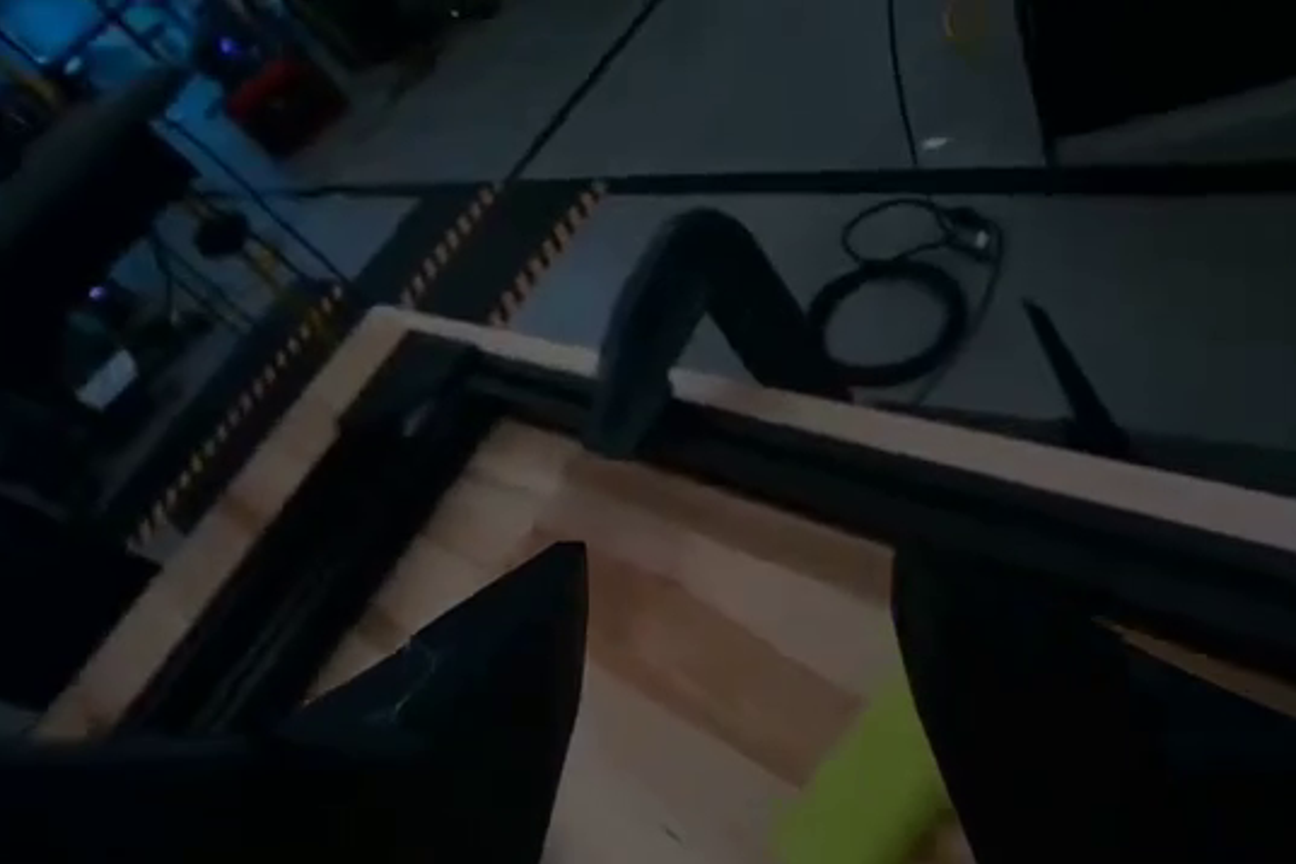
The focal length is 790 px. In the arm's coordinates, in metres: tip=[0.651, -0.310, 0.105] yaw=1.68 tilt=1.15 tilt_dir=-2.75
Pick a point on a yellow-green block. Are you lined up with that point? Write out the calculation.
Yellow-green block: pixel (872, 771)
Going straight down, the gripper lands at: (947, 751)
Offset right in the picture ≈ -0.017 m
Offset up in the picture ≈ -0.001 m
Picture right, in the arm's axes = (cos(yaw), sin(yaw)) = (cos(1.68), sin(1.68)) = (-0.109, 0.994)
Picture up, in the arm's axes = (-sin(yaw), cos(yaw)) = (-0.994, -0.109)
Move = offset right * picture right + offset up * picture up = -0.017 * (-0.109, 0.994) + (-0.001) * (-0.994, -0.109) = (0.003, -0.017) m
New position = tip + move = (0.651, -0.310) + (0.003, -0.017) = (0.654, -0.327) m
Length of the move = sqrt(0.003^2 + (-0.017)^2) = 0.017 m
Lined up (within 0.02 m)? 0.017 < 0.02, so yes
